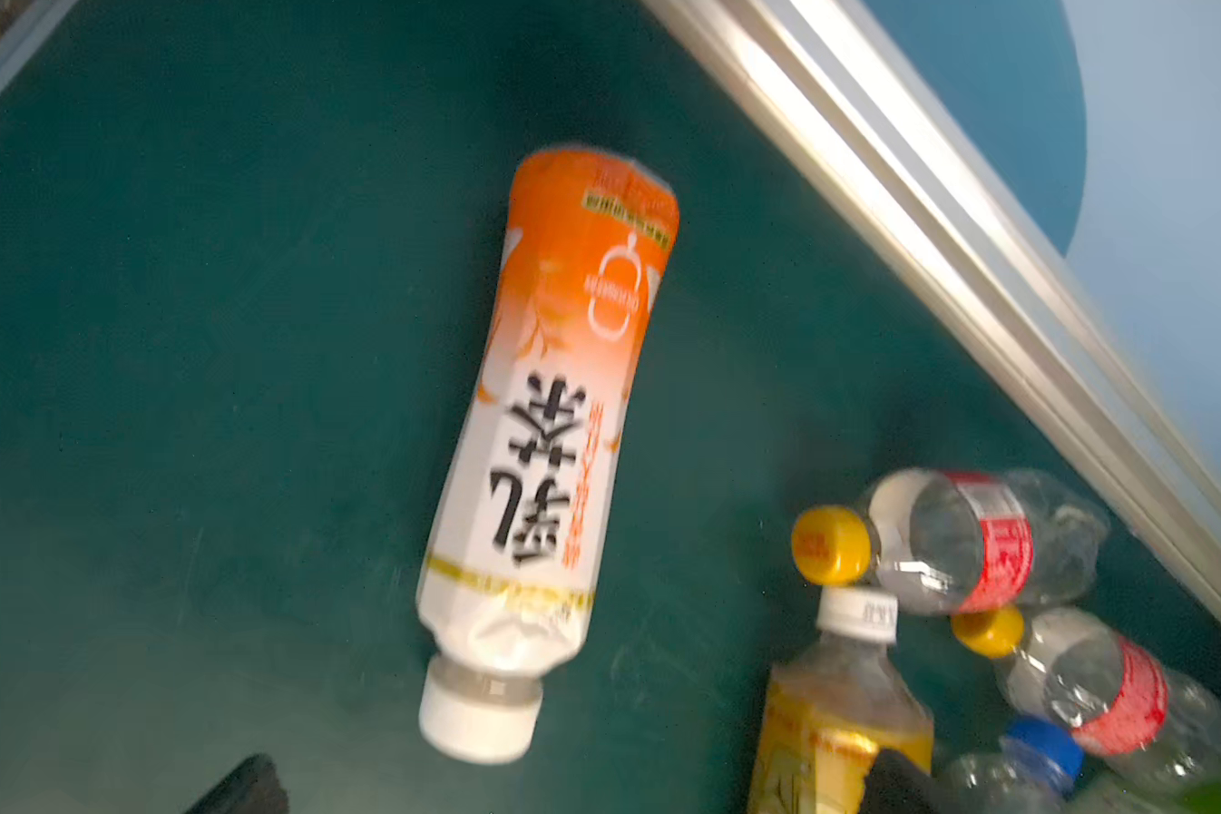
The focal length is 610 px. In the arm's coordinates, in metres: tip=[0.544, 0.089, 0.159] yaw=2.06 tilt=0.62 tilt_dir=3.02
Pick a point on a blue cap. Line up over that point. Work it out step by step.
Blue cap: pixel (1031, 731)
Going straight down, the gripper lands at: (438, 590)
Offset right in the image ≈ 0.306 m
Offset up in the image ≈ -0.100 m
Image right, in the arm's axes = (cos(yaw), sin(yaw)) = (cos(2.06), sin(2.06)) = (-0.470, 0.883)
Image up, in the arm's axes = (-sin(yaw), cos(yaw)) = (-0.883, -0.470)
Move = offset right * image right + offset up * image up = 0.306 * (-0.470, 0.883) + (-0.100) * (-0.883, -0.470) = (-0.056, 0.317) m
New position = tip + move = (0.544, 0.089) + (-0.056, 0.317) = (0.488, 0.406) m
Distance to move = sqrt((-0.056)^2 + 0.317^2) = 0.322 m
Lined up before the move (within 0.02 m)? 0.322 >= 0.02, so no
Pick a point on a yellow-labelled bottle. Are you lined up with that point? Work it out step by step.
Yellow-labelled bottle: pixel (844, 709)
Going straight down, the gripper lands at: (438, 590)
Offset right in the image ≈ 0.156 m
Offset up in the image ≈ -0.056 m
Image right, in the arm's axes = (cos(yaw), sin(yaw)) = (cos(2.06), sin(2.06)) = (-0.470, 0.883)
Image up, in the arm's axes = (-sin(yaw), cos(yaw)) = (-0.883, -0.470)
Move = offset right * image right + offset up * image up = 0.156 * (-0.470, 0.883) + (-0.056) * (-0.883, -0.470) = (-0.024, 0.164) m
New position = tip + move = (0.544, 0.089) + (-0.024, 0.164) = (0.520, 0.253) m
Distance to move = sqrt((-0.024)^2 + 0.164^2) = 0.166 m
Lined up (within 0.02 m)? 0.166 >= 0.02, so no
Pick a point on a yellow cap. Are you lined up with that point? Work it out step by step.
Yellow cap: pixel (832, 539)
Going straight down, the gripper lands at: (438, 590)
Offset right in the image ≈ 0.162 m
Offset up in the image ≈ 0.003 m
Image right, in the arm's axes = (cos(yaw), sin(yaw)) = (cos(2.06), sin(2.06)) = (-0.470, 0.883)
Image up, in the arm's axes = (-sin(yaw), cos(yaw)) = (-0.883, -0.470)
Move = offset right * image right + offset up * image up = 0.162 * (-0.470, 0.883) + 0.003 * (-0.883, -0.470) = (-0.079, 0.142) m
New position = tip + move = (0.544, 0.089) + (-0.079, 0.142) = (0.465, 0.231) m
Distance to move = sqrt((-0.079)^2 + 0.142^2) = 0.162 m
Lined up (within 0.02 m)? 0.162 >= 0.02, so no
